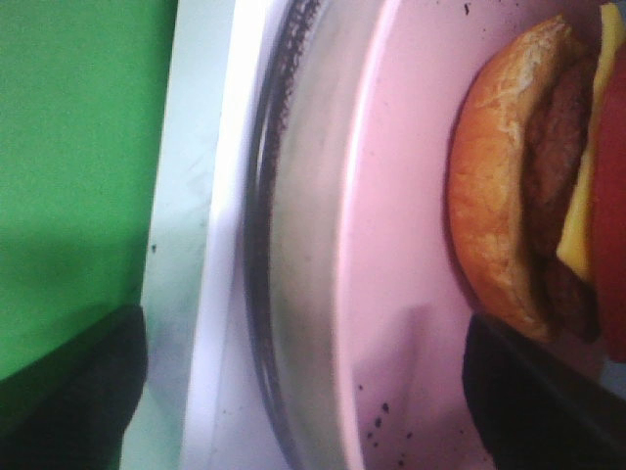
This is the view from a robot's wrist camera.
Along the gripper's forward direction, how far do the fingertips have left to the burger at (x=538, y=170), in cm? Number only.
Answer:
4
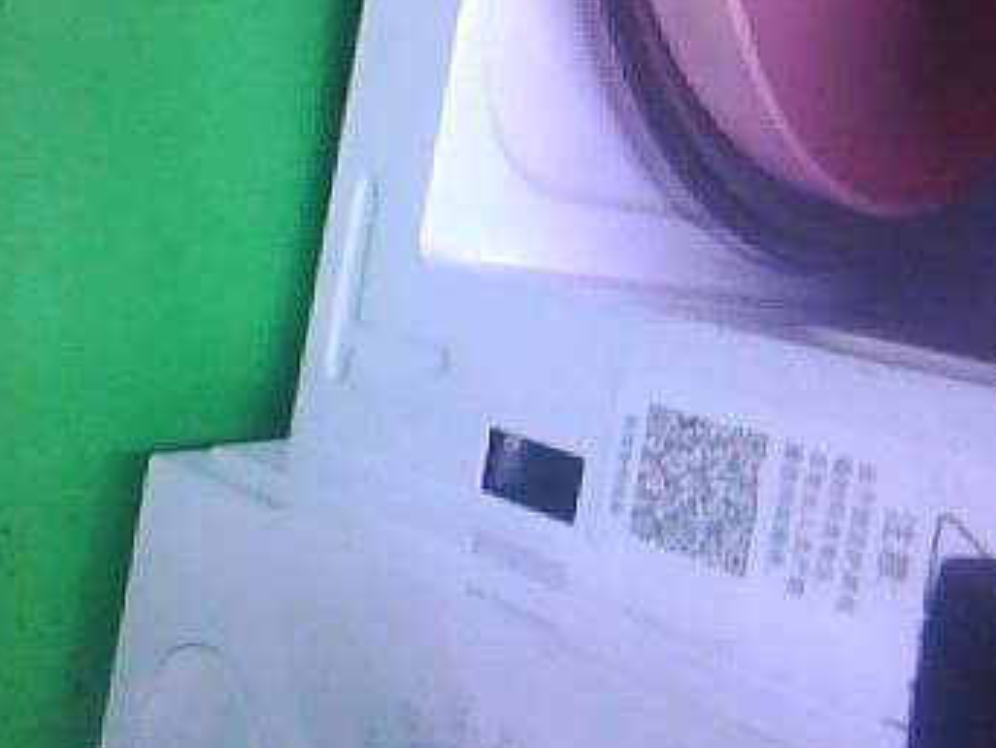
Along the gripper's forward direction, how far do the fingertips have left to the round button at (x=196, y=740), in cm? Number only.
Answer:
12
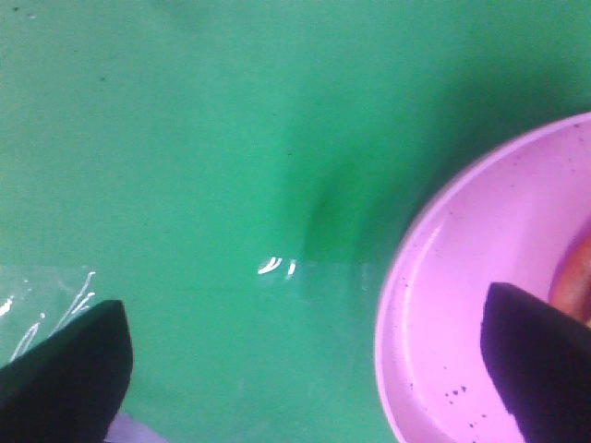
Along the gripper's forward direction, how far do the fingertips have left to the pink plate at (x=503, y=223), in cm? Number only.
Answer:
10
